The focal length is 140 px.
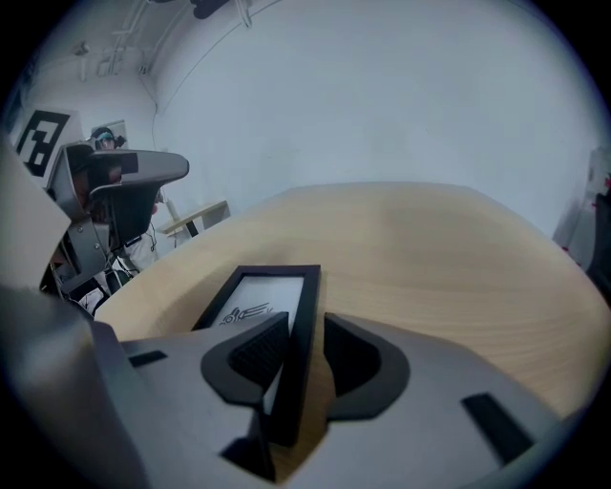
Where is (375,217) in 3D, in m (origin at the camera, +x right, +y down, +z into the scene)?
(0.140, -0.053, 0.275)

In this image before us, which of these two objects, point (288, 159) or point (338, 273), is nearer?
point (338, 273)

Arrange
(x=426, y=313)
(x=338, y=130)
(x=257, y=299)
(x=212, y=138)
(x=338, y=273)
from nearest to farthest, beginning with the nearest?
(x=426, y=313)
(x=257, y=299)
(x=338, y=273)
(x=338, y=130)
(x=212, y=138)

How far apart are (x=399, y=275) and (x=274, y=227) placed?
25.2 cm

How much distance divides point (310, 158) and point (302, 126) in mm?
157

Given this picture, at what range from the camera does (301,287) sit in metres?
0.144

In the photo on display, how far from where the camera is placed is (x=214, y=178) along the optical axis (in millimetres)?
959

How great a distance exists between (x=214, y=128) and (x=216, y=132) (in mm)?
35

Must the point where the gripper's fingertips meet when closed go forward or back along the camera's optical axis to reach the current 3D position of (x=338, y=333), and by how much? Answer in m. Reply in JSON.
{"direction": "back", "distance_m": 0.027}

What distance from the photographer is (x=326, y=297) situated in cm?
14.1

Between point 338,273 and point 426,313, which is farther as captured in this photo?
point 338,273

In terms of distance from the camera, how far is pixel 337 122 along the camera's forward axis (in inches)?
19.59

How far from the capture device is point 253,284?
168 millimetres

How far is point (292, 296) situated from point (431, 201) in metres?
0.411

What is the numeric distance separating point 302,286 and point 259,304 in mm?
48

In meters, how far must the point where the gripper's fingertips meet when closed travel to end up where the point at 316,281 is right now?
0.048

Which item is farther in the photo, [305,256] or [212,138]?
[212,138]

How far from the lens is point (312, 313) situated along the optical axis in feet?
0.423

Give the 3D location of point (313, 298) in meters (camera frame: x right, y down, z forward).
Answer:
(0.007, 0.055, 0.138)

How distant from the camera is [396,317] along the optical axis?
106mm

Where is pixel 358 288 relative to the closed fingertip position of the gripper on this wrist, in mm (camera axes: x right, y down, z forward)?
(61, -5, 36)

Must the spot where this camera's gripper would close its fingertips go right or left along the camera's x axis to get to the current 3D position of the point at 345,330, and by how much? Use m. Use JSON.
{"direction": "right", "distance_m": 0.029}

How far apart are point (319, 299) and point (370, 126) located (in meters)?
0.660

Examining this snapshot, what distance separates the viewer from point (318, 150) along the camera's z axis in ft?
1.946

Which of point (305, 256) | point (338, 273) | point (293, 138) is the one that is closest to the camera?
point (338, 273)

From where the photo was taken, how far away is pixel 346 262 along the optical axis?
181 mm

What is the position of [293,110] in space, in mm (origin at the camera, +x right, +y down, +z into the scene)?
(-62, -624, 531)
